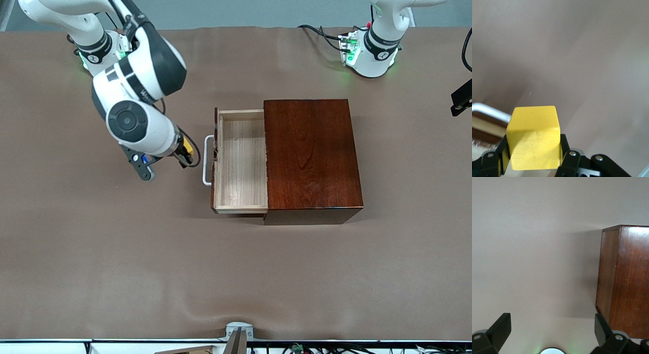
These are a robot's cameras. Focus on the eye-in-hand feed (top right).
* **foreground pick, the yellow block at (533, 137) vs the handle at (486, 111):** yellow block
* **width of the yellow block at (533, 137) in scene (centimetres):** 4.8
